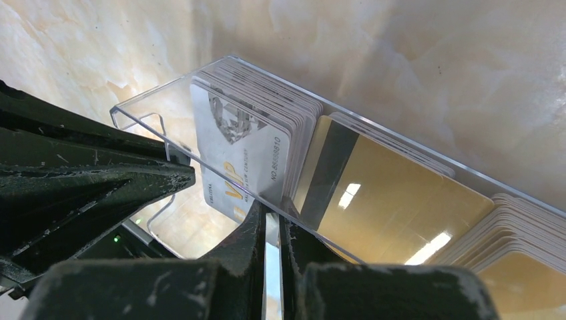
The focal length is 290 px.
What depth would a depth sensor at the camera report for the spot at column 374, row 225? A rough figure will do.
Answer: 5 in
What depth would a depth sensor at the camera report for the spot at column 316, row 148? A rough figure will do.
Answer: 5 in
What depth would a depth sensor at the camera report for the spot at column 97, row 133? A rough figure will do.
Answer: 5 in
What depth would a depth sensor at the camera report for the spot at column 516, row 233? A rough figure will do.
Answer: 4 in
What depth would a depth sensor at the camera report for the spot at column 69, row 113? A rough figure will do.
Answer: 5 in
